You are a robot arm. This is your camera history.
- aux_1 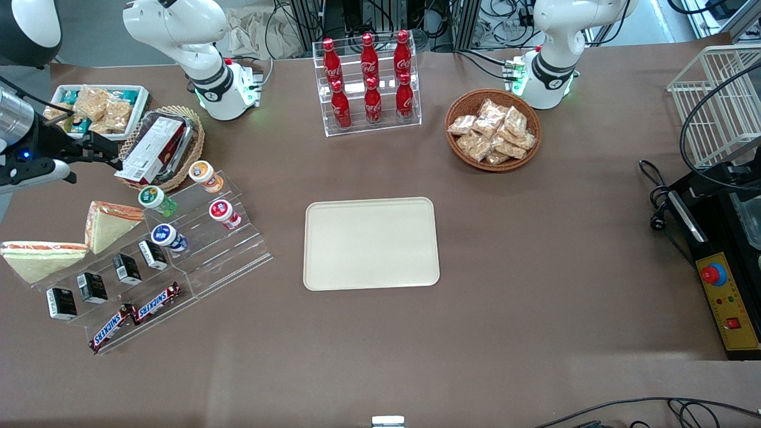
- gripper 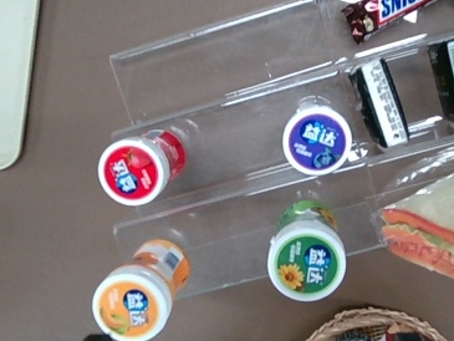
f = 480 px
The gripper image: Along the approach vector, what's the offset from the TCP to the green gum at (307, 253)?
about 17.8 cm
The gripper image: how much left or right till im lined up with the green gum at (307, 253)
2.2 cm to the right
